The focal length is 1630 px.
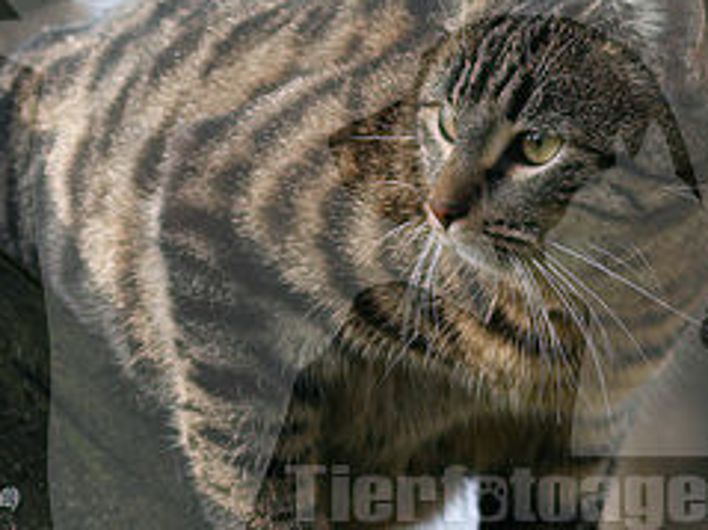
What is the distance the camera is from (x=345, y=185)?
9.25 ft

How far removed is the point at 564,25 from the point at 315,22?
565 mm

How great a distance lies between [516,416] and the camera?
302 cm

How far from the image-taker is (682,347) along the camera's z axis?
3.07 metres

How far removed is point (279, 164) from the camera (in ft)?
9.36

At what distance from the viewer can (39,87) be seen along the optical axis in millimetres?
3544

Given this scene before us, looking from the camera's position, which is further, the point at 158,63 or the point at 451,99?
the point at 158,63

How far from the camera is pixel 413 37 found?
2.92 metres

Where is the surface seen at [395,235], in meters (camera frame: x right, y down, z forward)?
(0.07, -0.05, 2.79)

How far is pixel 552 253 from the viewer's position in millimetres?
2692

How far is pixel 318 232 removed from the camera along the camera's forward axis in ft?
9.23

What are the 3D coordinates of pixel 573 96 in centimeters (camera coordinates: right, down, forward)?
(36, -28, 264)

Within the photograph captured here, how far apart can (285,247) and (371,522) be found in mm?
653

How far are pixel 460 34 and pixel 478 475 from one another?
2.99 ft

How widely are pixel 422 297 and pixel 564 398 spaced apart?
0.36 m

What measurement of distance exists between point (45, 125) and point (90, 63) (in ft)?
0.51

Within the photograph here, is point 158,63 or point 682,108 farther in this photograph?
point 158,63

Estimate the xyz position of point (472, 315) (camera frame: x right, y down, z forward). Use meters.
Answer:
(0.21, 0.09, 2.86)

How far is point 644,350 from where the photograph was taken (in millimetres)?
2919

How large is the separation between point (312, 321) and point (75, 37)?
113 centimetres
